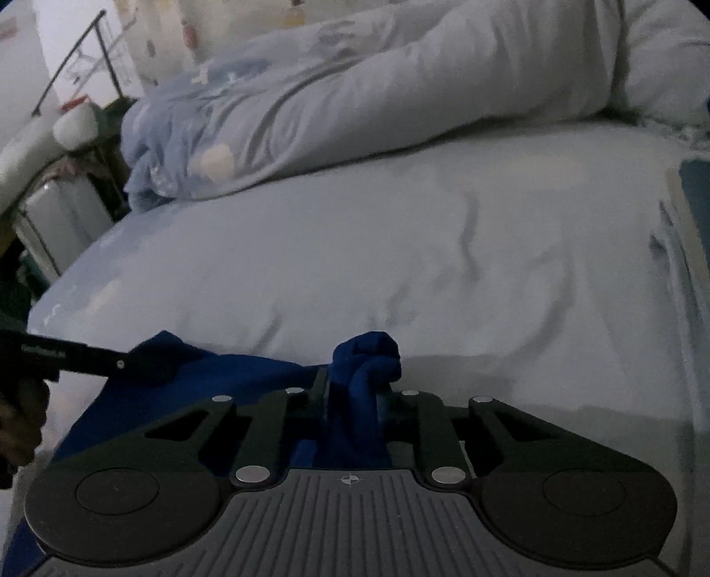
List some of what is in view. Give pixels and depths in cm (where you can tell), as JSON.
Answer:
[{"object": "white stand", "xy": [68, 215]}, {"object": "rumpled pale duvet", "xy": [355, 102], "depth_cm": 37.7}, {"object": "blue garment", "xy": [364, 355]}]

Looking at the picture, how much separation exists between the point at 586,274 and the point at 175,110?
2.372ft

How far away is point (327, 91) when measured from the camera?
1.283 feet

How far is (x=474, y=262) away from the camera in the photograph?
0.712 ft

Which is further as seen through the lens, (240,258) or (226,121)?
(226,121)

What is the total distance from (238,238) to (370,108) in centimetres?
23.3

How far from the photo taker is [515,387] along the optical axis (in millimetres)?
143

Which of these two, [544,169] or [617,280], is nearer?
[617,280]

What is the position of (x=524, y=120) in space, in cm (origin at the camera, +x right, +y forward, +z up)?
(24.6, 38.3, 26.2)

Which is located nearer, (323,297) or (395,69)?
(323,297)

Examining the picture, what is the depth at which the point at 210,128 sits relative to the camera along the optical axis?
0.492m

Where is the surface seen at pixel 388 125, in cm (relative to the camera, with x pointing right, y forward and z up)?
(4.4, 39.2, 23.1)

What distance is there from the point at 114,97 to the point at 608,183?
159.3cm

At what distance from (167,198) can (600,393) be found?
81.9cm

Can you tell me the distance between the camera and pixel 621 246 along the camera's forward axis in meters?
0.183

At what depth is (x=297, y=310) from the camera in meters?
0.232

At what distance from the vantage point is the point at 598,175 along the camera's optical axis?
25.7cm

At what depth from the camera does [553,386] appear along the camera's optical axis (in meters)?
0.135
